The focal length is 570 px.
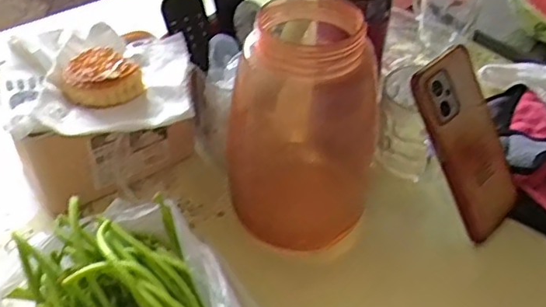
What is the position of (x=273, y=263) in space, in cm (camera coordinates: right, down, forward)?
(0.1, 10.6, 55.6)

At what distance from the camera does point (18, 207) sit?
0.536 m

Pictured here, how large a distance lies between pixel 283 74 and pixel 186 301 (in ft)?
0.568

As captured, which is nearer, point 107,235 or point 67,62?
point 107,235

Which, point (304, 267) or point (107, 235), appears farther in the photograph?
point (304, 267)

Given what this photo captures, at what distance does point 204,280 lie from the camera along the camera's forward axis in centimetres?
40.9

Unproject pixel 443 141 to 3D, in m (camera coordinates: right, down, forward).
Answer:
(0.142, -0.010, 0.482)

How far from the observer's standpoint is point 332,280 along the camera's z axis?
1.829ft

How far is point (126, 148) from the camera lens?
53.8 cm

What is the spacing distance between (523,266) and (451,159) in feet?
0.406

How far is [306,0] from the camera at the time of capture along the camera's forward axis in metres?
0.471

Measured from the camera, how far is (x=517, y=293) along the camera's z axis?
0.522 m

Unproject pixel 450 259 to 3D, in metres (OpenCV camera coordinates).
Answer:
(0.162, 0.096, 0.532)

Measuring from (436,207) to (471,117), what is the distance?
0.313ft

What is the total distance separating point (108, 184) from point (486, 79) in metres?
0.437

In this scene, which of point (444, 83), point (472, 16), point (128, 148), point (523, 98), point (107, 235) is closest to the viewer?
point (107, 235)

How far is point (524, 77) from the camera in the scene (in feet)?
2.148

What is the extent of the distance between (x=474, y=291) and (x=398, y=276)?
2.68 inches

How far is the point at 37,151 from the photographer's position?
0.480 m

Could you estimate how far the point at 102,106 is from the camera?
1.580 ft

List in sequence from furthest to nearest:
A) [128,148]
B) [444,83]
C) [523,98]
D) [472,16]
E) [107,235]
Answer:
[472,16] → [523,98] → [128,148] → [444,83] → [107,235]

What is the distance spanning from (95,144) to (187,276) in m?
0.168
